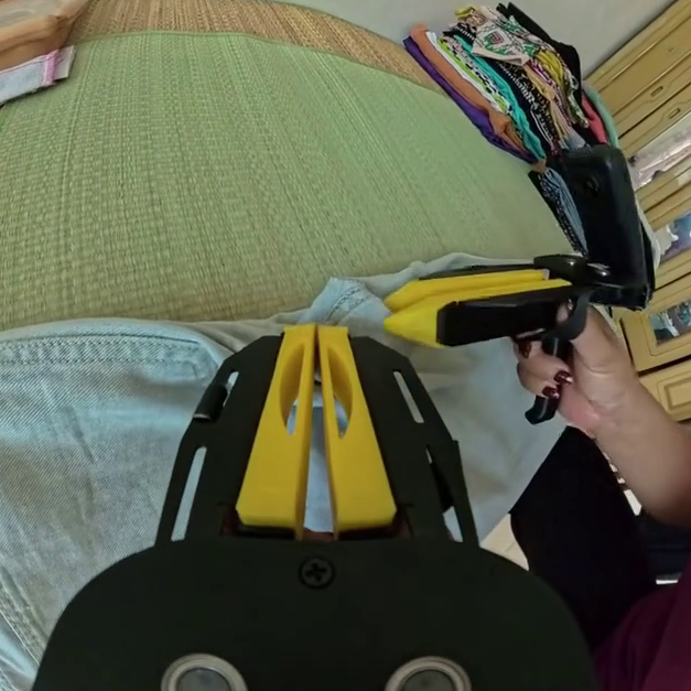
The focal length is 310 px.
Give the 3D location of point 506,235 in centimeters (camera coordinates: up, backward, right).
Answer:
(26.2, -67.3, 39.3)

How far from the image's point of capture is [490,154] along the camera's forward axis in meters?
0.840

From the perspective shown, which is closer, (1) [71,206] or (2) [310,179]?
(1) [71,206]

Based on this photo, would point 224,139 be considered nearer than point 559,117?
Yes

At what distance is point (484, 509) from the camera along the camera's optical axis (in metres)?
0.358

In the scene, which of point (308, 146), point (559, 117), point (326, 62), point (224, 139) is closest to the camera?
point (224, 139)

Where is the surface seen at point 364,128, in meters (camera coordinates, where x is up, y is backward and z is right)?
(0.433, -0.534, 0.045)

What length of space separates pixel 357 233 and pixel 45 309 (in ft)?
1.294

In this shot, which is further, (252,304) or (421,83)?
(421,83)

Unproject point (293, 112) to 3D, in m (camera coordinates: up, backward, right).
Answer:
(0.410, -0.451, -0.084)

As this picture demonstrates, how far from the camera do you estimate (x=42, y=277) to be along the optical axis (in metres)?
0.207

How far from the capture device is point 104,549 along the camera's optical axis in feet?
0.526

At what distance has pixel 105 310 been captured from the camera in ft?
0.777

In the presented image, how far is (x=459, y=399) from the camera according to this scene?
390 mm

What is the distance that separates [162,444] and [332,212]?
0.360 metres

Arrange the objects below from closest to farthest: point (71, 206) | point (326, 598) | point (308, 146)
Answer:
point (326, 598) < point (71, 206) < point (308, 146)

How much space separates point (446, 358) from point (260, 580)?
38.3 cm

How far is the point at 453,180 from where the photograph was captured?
0.632 meters

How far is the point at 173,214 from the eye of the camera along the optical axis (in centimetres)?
29.8

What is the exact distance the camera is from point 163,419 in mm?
209

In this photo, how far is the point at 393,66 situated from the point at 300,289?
3.179 ft

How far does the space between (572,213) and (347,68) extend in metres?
0.884

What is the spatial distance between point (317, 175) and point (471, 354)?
346mm
